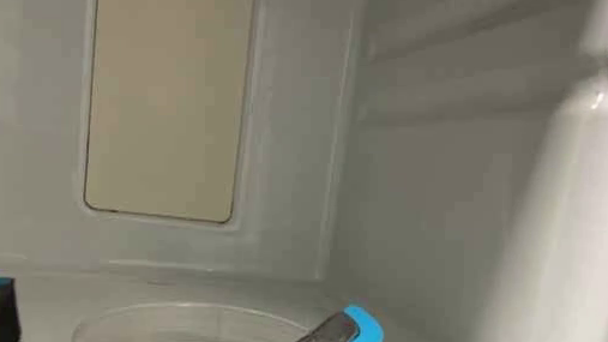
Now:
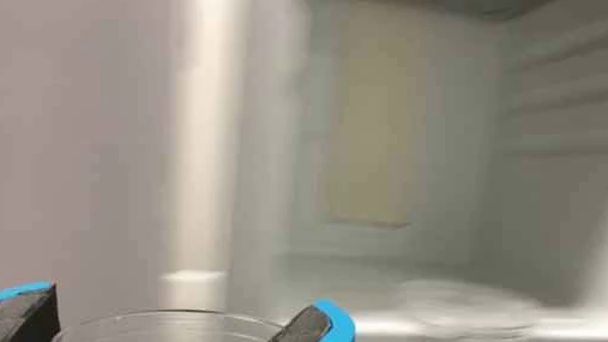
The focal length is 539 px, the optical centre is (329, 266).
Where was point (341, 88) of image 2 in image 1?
out of view
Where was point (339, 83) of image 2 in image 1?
out of view
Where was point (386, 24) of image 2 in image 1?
out of view
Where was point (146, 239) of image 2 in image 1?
out of view
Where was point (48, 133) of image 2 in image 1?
out of view
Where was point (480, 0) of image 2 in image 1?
out of view
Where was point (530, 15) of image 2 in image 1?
out of view
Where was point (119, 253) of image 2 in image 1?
out of view
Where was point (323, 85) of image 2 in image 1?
out of view
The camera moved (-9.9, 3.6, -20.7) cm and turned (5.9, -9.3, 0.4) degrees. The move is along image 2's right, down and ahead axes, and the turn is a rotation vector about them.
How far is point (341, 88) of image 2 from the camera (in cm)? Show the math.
Same point in image 1: out of view, so can't triangulate
Depth by eye ≈ 56.1 cm
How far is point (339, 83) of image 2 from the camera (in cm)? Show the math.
Same point in image 1: out of view, so can't triangulate
Depth by eye ≈ 56.0 cm
